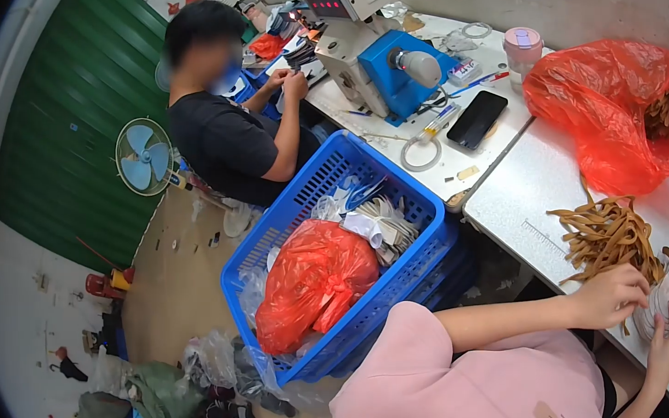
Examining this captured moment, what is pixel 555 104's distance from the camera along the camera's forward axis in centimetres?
36.0

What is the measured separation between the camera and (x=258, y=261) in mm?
886

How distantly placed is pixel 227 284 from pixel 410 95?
74.5cm

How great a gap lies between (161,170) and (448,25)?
1.704 meters

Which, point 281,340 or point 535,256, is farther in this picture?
point 281,340

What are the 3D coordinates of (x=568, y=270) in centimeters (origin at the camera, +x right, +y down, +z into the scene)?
(37.8, 10.5, 34.1)

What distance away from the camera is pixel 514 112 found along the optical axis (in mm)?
503

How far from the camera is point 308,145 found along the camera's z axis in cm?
97.8

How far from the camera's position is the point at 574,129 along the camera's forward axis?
36.5cm

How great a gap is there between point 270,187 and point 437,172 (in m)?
0.483

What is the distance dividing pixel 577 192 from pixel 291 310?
636mm

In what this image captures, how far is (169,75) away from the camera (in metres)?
0.645

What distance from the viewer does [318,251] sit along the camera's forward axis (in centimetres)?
65.8

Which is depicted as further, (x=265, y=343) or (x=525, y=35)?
(x=265, y=343)

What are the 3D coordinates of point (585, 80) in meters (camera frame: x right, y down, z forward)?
(0.450, -0.250, 0.329)

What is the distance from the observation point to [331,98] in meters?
0.878

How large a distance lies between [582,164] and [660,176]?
0.164 m

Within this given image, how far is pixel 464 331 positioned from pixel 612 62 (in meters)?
0.557

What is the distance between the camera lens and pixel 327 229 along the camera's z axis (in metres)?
0.711

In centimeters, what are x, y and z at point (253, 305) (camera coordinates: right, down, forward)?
(-25.8, 28.7, 80.9)

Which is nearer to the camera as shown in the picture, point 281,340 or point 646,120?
point 646,120
